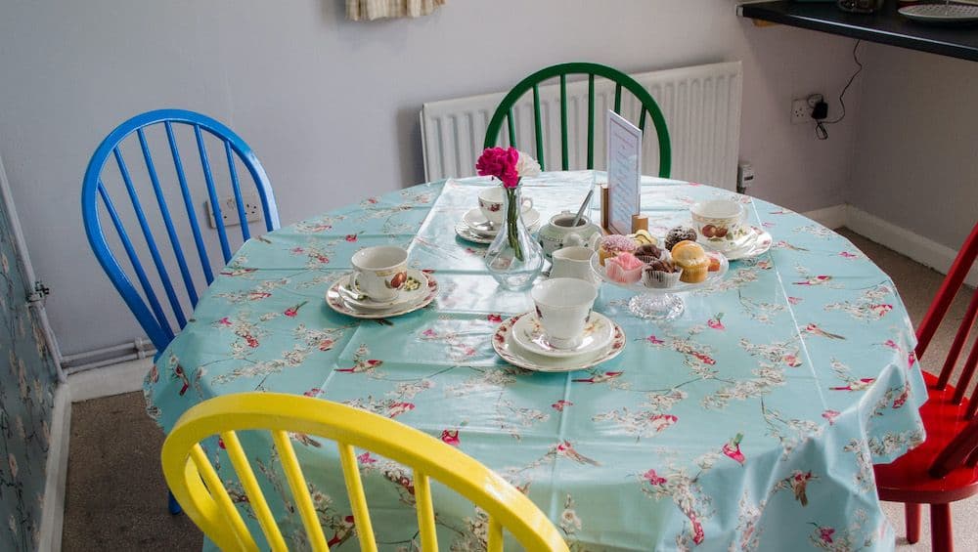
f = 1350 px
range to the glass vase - 6.3 feet
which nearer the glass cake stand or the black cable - the glass cake stand
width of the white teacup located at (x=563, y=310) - 0.3 feet
